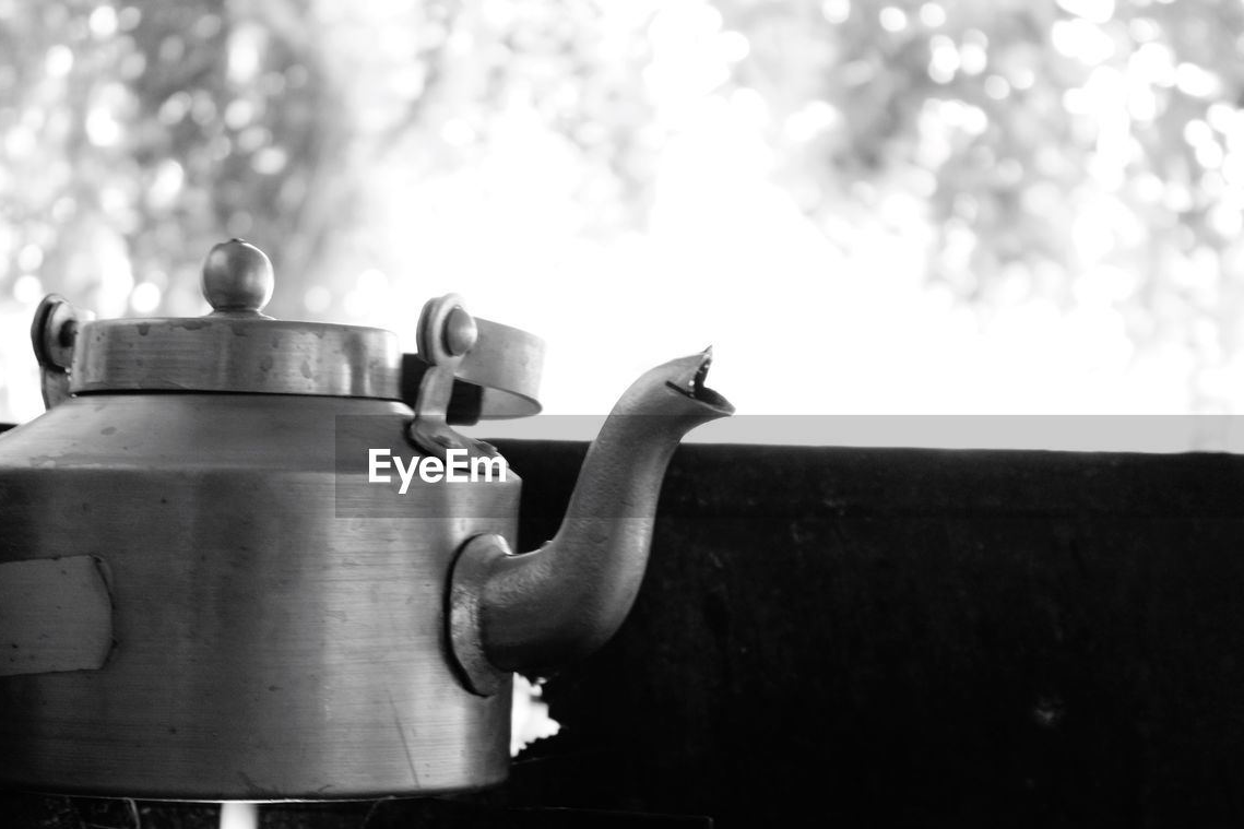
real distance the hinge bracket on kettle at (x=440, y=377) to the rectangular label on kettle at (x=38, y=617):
0.170 metres
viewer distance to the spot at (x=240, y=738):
0.714 metres
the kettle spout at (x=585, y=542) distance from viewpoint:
0.737 metres
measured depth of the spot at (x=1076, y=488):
0.936 metres
